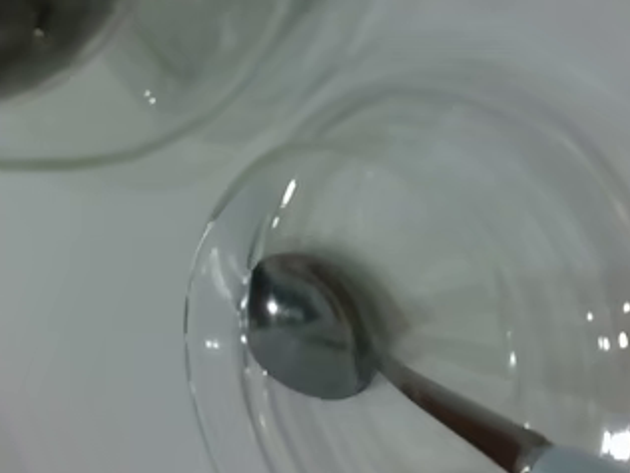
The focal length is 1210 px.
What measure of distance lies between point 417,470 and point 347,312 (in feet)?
0.10

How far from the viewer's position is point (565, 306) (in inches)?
7.32

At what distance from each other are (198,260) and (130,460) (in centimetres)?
5.6

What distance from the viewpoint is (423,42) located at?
0.658 ft

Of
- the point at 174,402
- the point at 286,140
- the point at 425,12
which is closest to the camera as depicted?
the point at 425,12

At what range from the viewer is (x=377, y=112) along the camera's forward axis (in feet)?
0.69

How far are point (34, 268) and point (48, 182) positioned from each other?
0.077 ft

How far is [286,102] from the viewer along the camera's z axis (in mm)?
226

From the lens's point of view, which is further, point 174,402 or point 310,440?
point 174,402

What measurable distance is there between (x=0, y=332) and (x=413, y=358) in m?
0.15

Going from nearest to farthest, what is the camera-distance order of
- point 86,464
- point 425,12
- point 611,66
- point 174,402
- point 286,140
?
point 611,66
point 425,12
point 286,140
point 174,402
point 86,464

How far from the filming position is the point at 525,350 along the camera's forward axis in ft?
0.63

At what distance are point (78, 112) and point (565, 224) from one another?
0.13 m

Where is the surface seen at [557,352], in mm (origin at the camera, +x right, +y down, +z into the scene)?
(37, 18, 188)

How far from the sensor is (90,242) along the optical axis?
0.919ft

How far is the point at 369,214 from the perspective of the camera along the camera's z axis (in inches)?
8.41

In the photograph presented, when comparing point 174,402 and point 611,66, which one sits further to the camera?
point 174,402

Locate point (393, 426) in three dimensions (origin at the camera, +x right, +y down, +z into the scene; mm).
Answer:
(14, 33, 214)

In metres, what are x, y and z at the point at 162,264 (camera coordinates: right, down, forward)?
(-0.033, 0.006, 0.260)

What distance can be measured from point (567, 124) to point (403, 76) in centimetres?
3.3

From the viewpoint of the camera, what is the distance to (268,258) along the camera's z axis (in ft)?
0.75

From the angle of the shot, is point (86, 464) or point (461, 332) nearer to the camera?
point (461, 332)

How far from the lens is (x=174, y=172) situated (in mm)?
253
